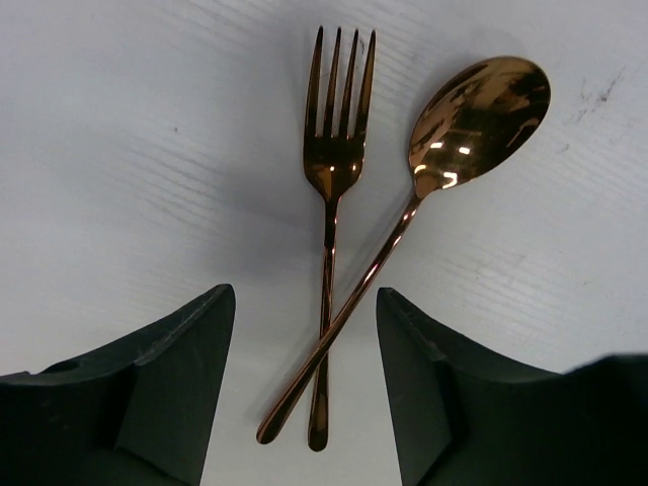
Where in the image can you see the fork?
(334, 151)

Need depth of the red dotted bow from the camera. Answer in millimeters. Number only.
not visible

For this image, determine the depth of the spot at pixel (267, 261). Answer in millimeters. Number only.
173

